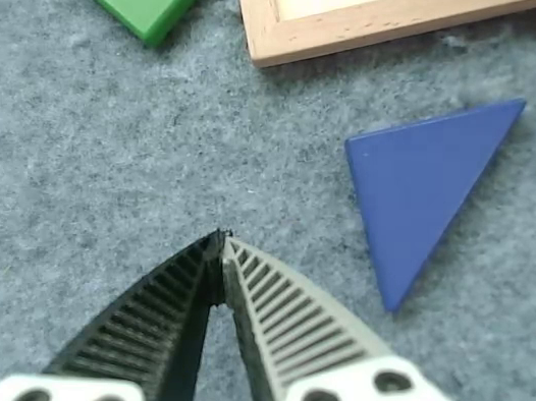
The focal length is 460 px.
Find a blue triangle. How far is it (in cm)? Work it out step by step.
Location: (416, 171)
Edge pixels: (349, 139), (459, 207)
Apparent span = sqrt((459 - 349)^2 + (207 - 139)^2) = 129 px
True span ≈ 3.2 cm
Depth = focal length * true span / apparent span = 460 * 3.2 / 129 = 11.4 cm
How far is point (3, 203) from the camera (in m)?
0.15
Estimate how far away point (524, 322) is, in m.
0.12
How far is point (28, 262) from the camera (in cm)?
14.5
